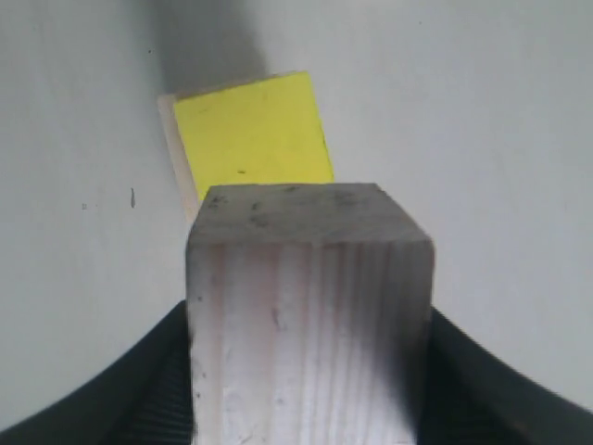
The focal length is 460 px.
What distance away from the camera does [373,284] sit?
0.085 meters

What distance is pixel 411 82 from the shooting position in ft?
1.169

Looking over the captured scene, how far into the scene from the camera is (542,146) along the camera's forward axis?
0.374m

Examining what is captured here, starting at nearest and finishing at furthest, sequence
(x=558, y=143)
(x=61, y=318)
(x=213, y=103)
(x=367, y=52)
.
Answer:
(x=213, y=103) → (x=61, y=318) → (x=367, y=52) → (x=558, y=143)

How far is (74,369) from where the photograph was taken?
12.69 inches

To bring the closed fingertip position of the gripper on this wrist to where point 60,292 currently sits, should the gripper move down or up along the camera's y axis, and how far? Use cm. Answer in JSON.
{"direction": "down", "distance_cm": 2.7}

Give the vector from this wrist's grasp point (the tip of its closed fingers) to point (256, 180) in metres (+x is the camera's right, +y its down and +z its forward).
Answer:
(-0.018, -0.044, 0.078)

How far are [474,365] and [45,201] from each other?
0.314m

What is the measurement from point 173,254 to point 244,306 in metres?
0.260

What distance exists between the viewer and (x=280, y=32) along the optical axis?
1.117ft

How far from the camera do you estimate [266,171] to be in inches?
7.83

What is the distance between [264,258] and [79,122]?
0.288m

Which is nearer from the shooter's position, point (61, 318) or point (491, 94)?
point (61, 318)

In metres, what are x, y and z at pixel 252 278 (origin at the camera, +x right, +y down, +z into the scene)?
(-0.008, 0.013, 0.083)

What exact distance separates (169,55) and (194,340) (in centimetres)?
28.6

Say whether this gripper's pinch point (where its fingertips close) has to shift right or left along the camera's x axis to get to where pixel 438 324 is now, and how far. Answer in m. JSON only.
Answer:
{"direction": "right", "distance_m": 0.029}

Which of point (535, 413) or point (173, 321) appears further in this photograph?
point (173, 321)

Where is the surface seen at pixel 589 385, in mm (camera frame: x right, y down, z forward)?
(247, 151, 385)

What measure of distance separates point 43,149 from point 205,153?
18.4 cm

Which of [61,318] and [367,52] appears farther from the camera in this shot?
[367,52]

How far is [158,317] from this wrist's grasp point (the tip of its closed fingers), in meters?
0.238

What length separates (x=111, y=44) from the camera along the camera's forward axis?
1.063ft

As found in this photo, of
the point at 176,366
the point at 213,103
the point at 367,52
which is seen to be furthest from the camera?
the point at 367,52

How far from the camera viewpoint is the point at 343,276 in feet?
0.275

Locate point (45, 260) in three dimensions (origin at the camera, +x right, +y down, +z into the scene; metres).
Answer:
(-0.172, 0.039, 0.319)

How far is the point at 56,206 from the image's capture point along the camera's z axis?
319mm

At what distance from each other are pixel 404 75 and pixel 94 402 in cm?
33.4
